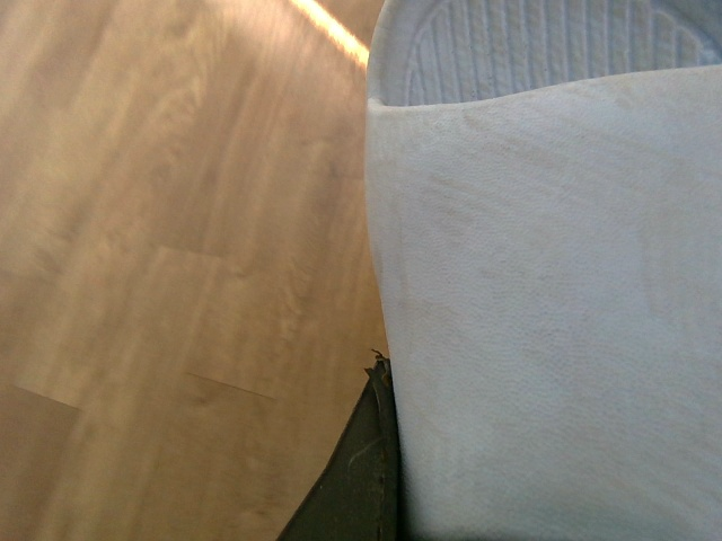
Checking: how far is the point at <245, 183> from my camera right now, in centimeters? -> 52.9 centimeters.
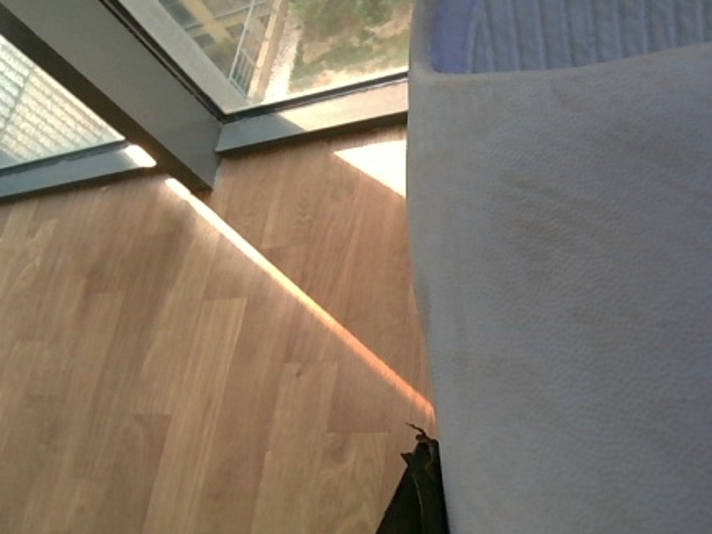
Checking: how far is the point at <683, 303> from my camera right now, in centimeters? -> 6.5 centimeters.
